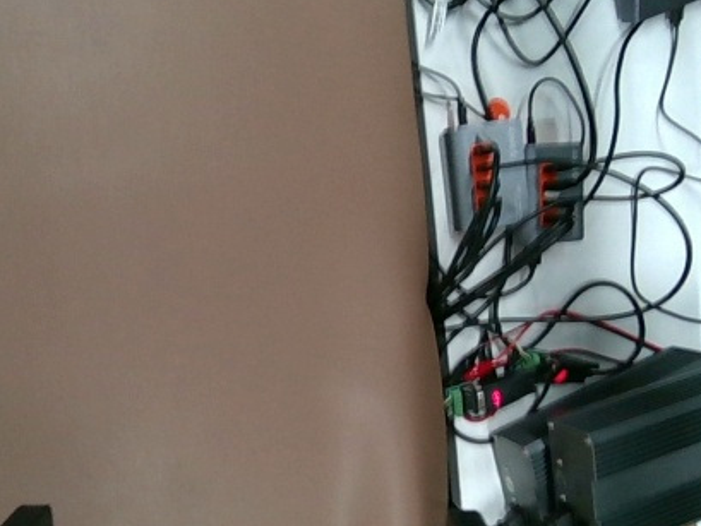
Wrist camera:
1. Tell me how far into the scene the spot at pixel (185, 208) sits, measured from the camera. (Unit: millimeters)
521 mm.
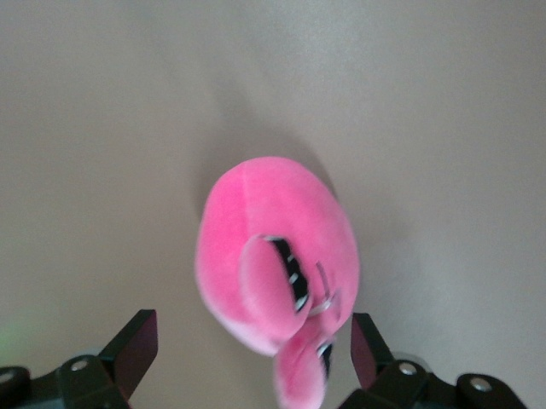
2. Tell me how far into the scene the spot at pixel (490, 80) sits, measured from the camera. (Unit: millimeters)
306 mm.
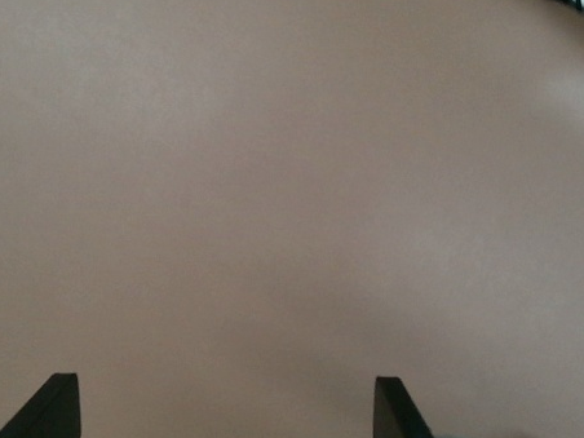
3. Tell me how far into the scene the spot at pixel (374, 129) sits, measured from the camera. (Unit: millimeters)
580 mm.
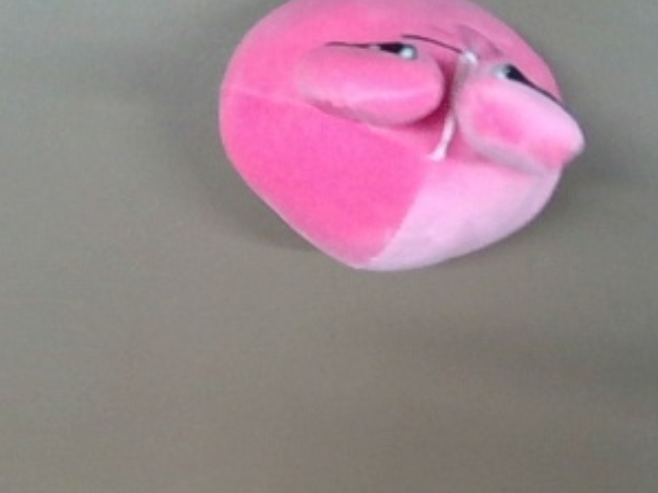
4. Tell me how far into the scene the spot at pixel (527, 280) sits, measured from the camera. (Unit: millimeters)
557 mm.
